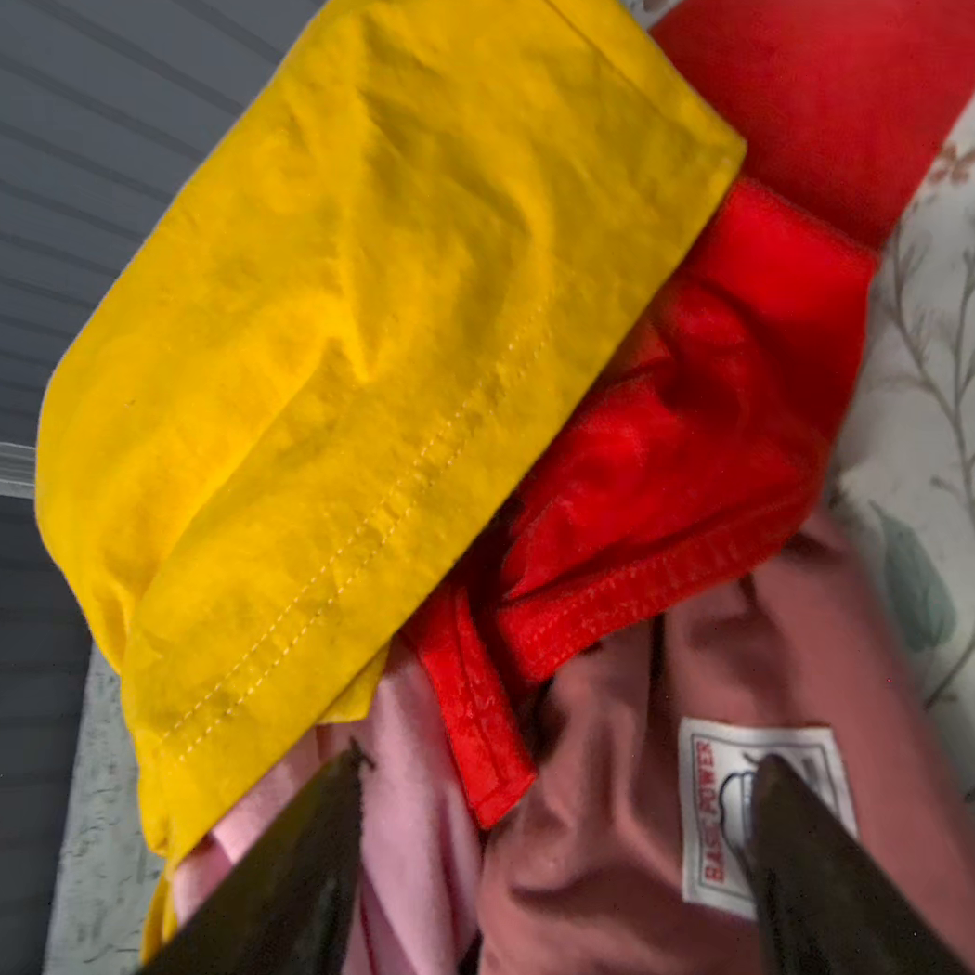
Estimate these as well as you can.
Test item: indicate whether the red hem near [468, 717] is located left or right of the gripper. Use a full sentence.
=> The red hem near [468, 717] is positioned to the gripper's left.
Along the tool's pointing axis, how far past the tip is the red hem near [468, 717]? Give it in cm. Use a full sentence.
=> For the fingertips to be even with the red hem near [468, 717], the arm must advance 4.2 cm.
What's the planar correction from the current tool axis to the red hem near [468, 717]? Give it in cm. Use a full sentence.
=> It's 1.9 cm left and 3.6 cm down in the gripper's frame.
